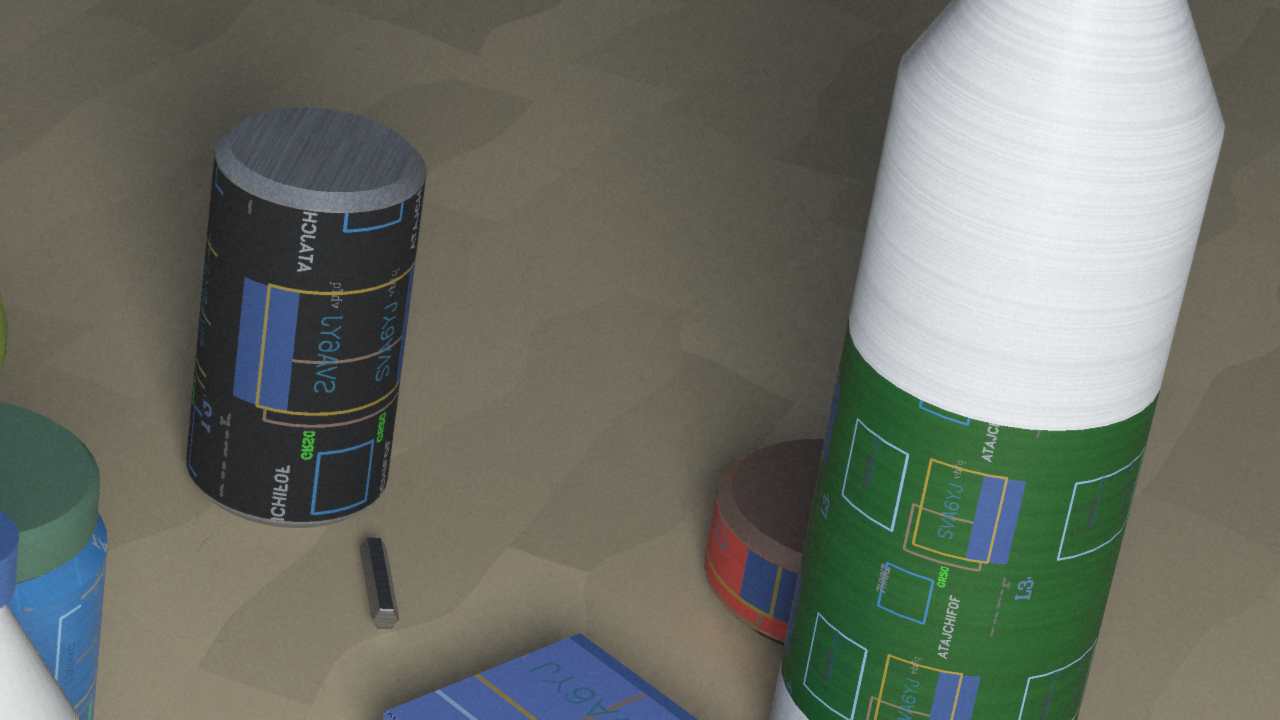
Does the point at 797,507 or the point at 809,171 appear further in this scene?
the point at 809,171

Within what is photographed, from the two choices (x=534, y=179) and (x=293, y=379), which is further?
(x=534, y=179)

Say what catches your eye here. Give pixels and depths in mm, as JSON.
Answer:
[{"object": "can", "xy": [303, 315], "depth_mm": 1075}]

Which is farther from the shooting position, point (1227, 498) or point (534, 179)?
point (534, 179)

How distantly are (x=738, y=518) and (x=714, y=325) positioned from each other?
7.48 inches

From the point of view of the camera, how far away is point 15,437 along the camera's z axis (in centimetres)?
87.4

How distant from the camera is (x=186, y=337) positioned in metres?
1.215

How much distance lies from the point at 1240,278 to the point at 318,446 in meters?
0.440

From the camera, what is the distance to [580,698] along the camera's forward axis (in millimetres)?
1007

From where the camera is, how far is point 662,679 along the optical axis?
1075mm

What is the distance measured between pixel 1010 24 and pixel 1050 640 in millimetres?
181

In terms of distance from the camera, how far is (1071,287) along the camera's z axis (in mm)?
906

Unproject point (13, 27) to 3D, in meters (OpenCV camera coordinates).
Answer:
(-0.254, -0.135, 1.412)

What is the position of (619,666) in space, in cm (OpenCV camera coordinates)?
(-0.6, 9.0, 102.4)

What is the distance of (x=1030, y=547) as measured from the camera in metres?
0.946

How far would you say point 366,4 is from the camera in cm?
148.2

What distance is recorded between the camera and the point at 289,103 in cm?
138.8

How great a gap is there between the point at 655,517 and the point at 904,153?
270mm
